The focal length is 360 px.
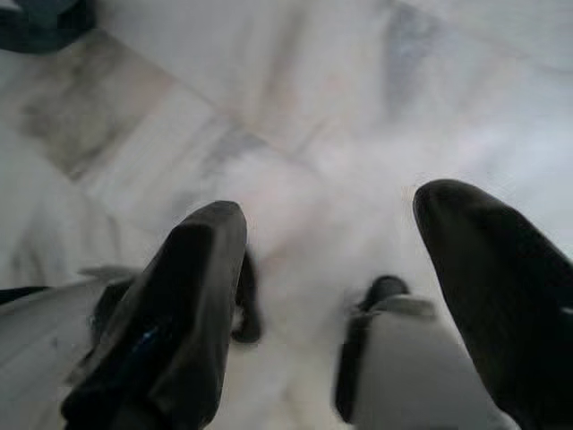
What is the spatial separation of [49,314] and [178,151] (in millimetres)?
509

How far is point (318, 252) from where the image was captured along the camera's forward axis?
24.60 inches

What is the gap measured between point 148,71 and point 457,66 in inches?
24.59

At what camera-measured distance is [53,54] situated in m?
0.870

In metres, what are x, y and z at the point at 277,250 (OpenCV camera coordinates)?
(-0.020, 0.069, 0.648)

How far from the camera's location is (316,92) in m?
0.638

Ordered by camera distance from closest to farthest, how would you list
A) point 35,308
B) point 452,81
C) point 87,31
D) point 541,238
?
point 541,238 → point 35,308 → point 452,81 → point 87,31

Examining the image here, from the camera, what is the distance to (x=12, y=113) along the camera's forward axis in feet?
2.975

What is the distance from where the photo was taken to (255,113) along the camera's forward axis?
2.202 ft

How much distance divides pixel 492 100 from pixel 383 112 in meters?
0.166

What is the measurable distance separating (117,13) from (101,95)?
193mm

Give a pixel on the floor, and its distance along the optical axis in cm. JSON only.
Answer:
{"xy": [295, 133], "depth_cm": 64.5}

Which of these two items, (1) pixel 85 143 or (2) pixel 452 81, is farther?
(1) pixel 85 143

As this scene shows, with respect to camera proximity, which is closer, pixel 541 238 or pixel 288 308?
pixel 541 238

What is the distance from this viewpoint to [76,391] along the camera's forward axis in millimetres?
53

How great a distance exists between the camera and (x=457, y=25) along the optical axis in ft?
1.918

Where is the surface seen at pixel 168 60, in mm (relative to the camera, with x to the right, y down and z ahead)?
(-259, -326, 780)

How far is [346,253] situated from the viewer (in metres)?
0.609
